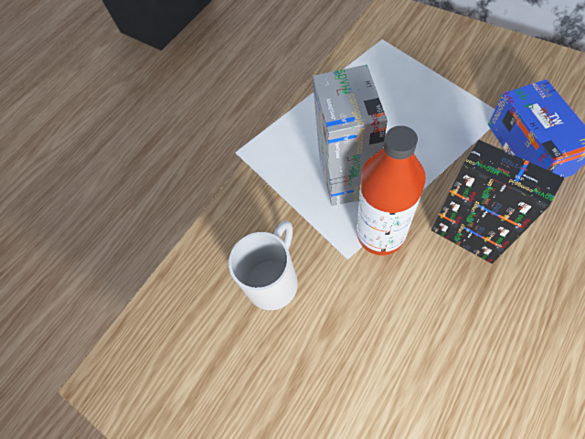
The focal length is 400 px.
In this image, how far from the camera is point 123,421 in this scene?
50.2 centimetres

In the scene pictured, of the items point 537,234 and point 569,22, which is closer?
point 537,234

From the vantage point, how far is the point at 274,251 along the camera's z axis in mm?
536

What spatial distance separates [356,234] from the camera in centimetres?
57.2

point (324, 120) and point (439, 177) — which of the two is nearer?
point (324, 120)

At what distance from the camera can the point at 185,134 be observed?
1541mm

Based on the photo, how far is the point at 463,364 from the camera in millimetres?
488

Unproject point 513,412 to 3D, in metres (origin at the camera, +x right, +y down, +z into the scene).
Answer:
(0.252, 0.221, 0.460)

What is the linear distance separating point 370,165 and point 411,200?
5.7cm

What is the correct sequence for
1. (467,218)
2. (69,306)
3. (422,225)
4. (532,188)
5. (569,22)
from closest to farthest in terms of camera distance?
(532,188) < (467,218) < (422,225) < (569,22) < (69,306)

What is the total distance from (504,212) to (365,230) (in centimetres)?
15.8

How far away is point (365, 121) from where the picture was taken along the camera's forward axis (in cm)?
44.4

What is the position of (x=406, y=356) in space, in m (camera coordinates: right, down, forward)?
(0.141, 0.169, 0.499)

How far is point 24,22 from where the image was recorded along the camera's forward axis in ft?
6.435

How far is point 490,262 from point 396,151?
0.262 m

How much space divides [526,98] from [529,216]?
23.2 centimetres

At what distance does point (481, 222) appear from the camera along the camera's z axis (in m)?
0.478

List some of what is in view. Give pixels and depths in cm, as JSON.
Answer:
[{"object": "box", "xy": [347, 128], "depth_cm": 44.3}, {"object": "bottle", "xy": [389, 193], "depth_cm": 41.5}]
